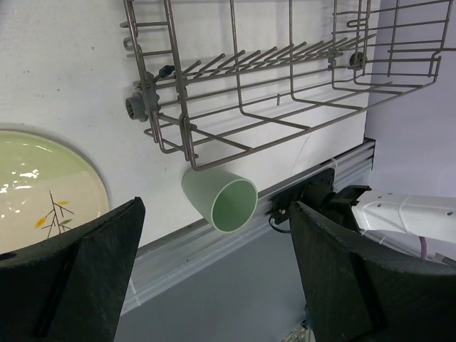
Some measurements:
### How far does the TCP still need to travel forward to reach the level of the cream plate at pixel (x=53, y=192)?
10 centimetres

### For alignment with the cup, is a left correction of the hand required? Return a boolean.
false

### Which way is the cream plate, left or right of the gripper jaws?
left

### would 20 centimetres of forward travel leave the gripper short of the cup
Return a boolean.
false

